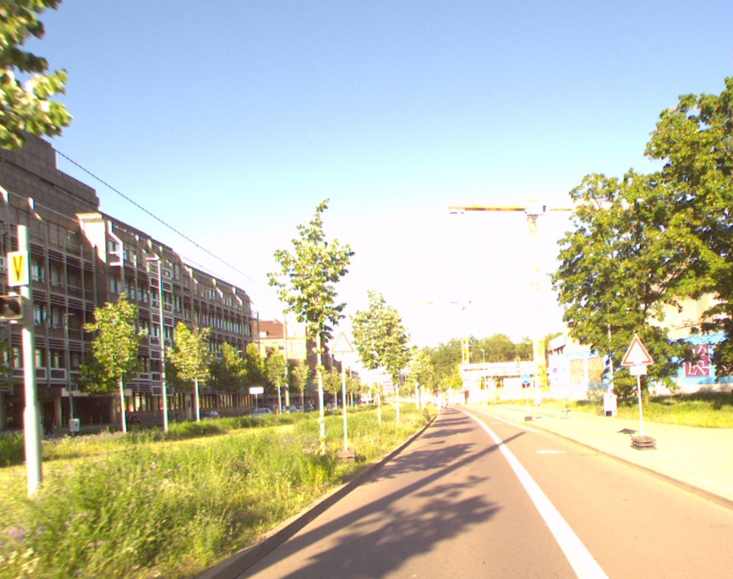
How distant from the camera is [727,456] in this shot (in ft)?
36.8

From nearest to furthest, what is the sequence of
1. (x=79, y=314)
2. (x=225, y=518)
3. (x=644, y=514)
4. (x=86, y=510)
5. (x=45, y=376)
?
(x=86, y=510) < (x=225, y=518) < (x=644, y=514) < (x=45, y=376) < (x=79, y=314)

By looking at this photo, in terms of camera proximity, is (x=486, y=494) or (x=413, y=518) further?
(x=486, y=494)

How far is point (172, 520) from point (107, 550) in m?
0.82

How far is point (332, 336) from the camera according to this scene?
51.3 feet

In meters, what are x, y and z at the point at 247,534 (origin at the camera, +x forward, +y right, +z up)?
(6.39, -1.25, -2.57)

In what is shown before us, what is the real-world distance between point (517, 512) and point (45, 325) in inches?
2368

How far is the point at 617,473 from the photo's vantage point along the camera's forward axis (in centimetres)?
1074

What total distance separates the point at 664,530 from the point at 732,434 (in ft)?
41.6

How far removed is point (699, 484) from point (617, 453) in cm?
535

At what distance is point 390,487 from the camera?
10163 mm

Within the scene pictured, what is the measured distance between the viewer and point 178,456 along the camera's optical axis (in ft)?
31.4

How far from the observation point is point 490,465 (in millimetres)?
12753

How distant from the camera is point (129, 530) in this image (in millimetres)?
5589

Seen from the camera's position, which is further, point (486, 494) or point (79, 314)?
point (79, 314)

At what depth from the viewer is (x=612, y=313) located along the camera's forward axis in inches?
1251

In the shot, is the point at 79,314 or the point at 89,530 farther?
the point at 79,314

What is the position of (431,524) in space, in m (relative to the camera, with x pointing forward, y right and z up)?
(6.85, 0.78, -2.75)

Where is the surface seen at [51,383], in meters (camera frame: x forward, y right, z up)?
(58.99, -27.76, -8.71)

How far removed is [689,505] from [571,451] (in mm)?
8739

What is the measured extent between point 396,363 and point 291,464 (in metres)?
22.2

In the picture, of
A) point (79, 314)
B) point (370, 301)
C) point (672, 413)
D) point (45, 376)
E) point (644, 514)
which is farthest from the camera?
point (79, 314)

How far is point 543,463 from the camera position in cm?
1301
